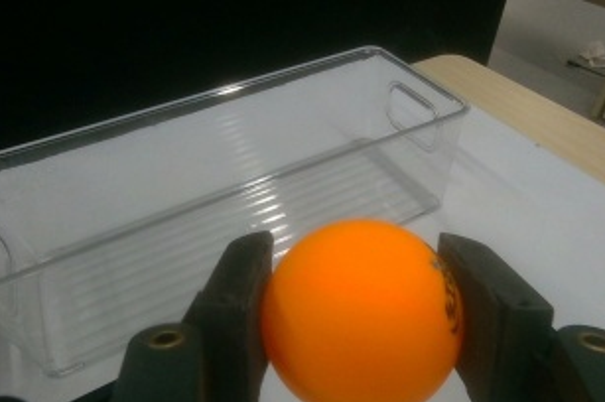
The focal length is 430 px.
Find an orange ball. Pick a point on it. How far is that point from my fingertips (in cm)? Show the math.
Where the fingertips would meet: pixel (348, 261), depth ≈ 11.2 cm
Orange ball: pixel (359, 310), depth ≈ 6.5 cm
Forward = object depth − fingertip depth = 6.5 − 11.2 = -4.7 cm
Right of the fingertips ≈ -0.2 cm
Down from the fingertips ≈ 0.5 cm
Distance = √(forward² + right² + down²) = √((-4.7)² + (-0.2)² + 0.5²) = 4.7 cm
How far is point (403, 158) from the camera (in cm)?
23.1
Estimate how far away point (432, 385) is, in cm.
6.9
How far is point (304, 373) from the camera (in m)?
0.07
